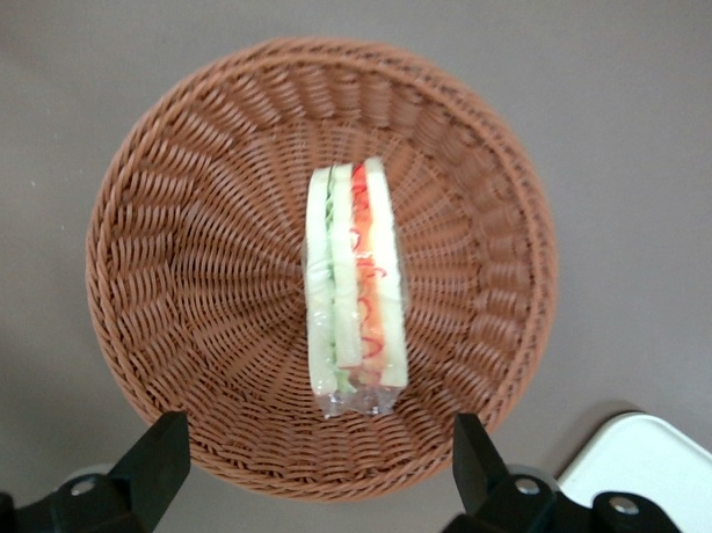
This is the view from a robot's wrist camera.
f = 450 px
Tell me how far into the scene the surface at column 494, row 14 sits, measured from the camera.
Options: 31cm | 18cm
31cm
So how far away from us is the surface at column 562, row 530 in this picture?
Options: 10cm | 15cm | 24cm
10cm
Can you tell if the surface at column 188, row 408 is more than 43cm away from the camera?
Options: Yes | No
No
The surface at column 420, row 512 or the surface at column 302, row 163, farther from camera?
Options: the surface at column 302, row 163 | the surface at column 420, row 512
the surface at column 420, row 512
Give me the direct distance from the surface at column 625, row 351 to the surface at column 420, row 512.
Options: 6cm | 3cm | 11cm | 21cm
21cm
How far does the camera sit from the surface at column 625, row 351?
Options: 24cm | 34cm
34cm
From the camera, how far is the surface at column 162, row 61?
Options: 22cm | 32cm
32cm
